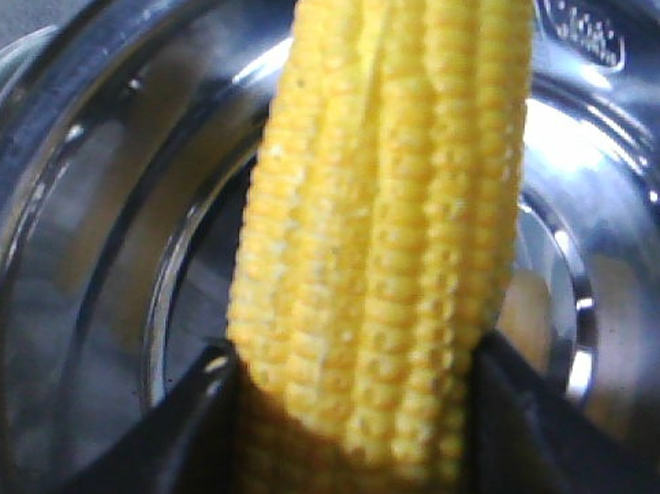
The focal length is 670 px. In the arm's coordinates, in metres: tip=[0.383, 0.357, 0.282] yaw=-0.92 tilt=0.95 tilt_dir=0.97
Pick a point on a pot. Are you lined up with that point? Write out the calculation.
Pot: pixel (73, 270)
Spot straight below the gripper: (345, 382)
Offset right in the picture ≈ -0.116 m
Offset up in the picture ≈ 0.063 m
Picture right, in the arm's axes = (cos(yaw), sin(yaw)) = (cos(-0.92), sin(-0.92)) = (0.606, -0.796)
Picture up, in the arm's axes = (-sin(yaw), cos(yaw)) = (0.796, 0.606)
Move = offset right × picture right + offset up × picture up = -0.116 × (0.606, -0.796) + 0.063 × (0.796, 0.606) = (-0.020, 0.131) m
Target = tip + move = (0.383, 0.357) + (-0.020, 0.131) = (0.363, 0.488) m
Length of the move = √((-0.020)² + 0.131²) = 0.133 m
Lined up (within 0.02 m)? 0.133 ≥ 0.02, so no
